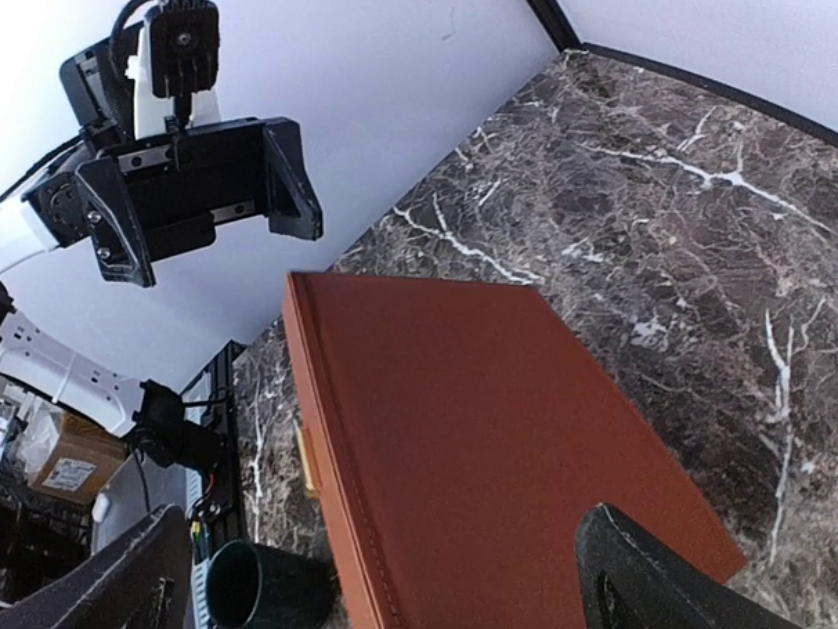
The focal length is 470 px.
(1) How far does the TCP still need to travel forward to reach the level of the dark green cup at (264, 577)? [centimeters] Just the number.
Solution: 13.9
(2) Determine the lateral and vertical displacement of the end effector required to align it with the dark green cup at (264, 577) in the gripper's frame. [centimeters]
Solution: 9.7 left / 26.0 down
